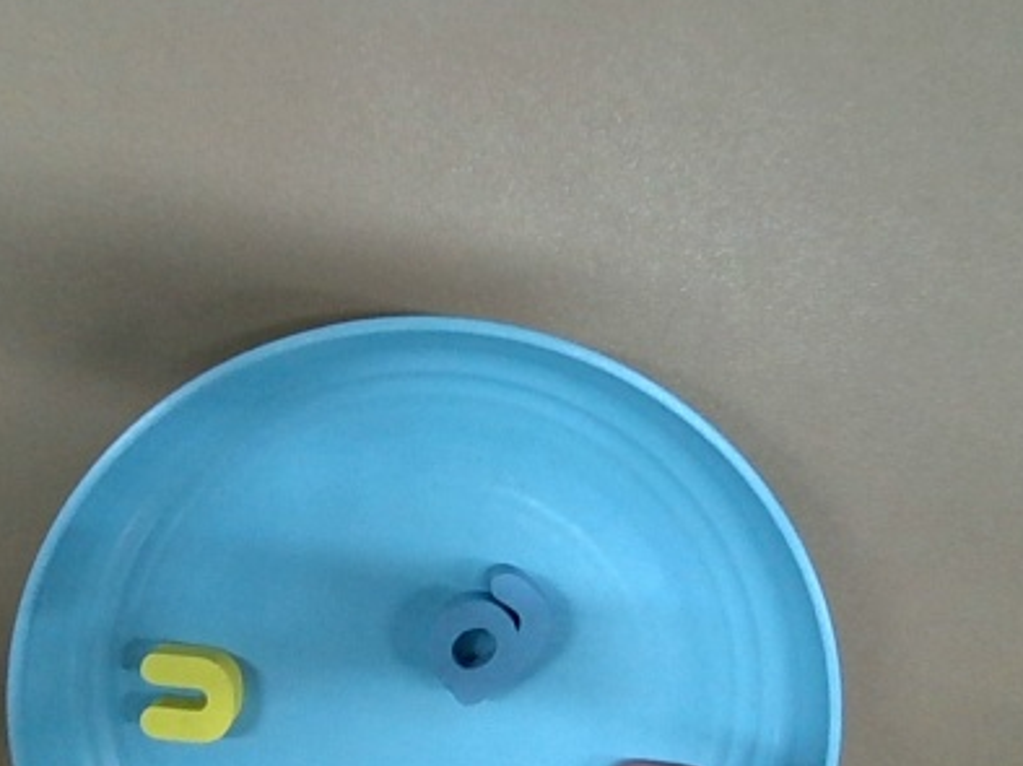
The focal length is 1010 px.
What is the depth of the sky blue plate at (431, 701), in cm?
23.9
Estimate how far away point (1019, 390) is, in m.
0.247
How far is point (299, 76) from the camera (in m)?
0.234
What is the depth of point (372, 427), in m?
0.240
